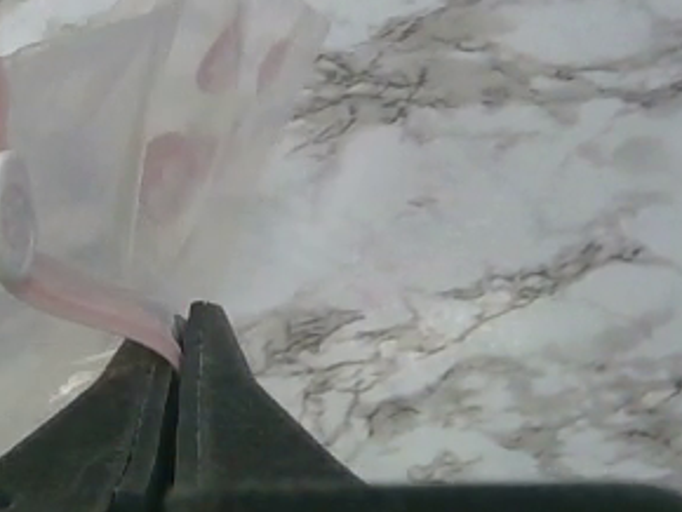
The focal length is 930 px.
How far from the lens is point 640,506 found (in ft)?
0.118

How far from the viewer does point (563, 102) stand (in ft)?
1.646

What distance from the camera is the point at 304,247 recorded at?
0.485 metres

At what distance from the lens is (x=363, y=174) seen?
0.494 metres

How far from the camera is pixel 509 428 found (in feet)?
1.516

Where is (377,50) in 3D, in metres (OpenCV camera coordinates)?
(0.019, -0.114, 0.511)

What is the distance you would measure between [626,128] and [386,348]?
0.171 meters

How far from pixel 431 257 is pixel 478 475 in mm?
109

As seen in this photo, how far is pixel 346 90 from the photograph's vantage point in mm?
505

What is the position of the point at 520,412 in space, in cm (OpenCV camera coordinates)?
(8.5, 7.5, 46.4)

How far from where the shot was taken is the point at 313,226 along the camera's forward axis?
0.487m

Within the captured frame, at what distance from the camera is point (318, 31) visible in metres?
0.506

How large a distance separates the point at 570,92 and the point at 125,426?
0.445 m

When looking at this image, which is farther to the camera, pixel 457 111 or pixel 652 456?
pixel 457 111

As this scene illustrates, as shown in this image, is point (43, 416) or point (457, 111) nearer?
point (43, 416)

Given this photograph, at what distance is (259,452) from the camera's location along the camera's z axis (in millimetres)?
89

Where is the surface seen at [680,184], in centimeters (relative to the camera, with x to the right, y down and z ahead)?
(17.1, -3.7, 49.0)

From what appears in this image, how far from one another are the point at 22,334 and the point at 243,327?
11.8 cm

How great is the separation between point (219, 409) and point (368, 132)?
1.340ft

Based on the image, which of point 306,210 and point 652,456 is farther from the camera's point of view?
point 306,210

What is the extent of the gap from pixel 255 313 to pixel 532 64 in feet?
0.656
